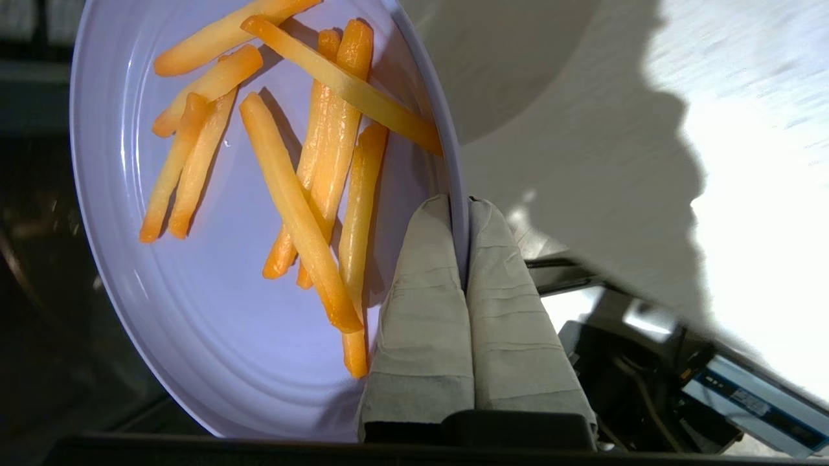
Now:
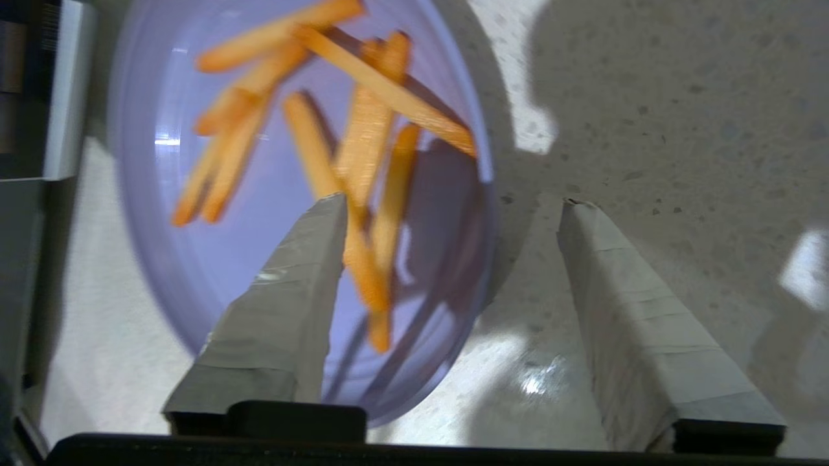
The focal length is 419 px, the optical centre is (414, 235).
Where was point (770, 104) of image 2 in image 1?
out of view
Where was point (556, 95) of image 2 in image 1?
out of view
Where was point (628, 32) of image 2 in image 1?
out of view
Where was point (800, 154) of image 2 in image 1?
out of view
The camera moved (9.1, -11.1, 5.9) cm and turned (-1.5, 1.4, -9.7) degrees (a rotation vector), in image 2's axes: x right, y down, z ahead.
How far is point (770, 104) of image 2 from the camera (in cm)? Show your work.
In image 1: out of view, so can't triangulate
Estimated depth ≈ 11.1 cm
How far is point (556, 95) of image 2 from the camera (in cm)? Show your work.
In image 1: out of view, so can't triangulate
Estimated depth ≈ 13.4 cm
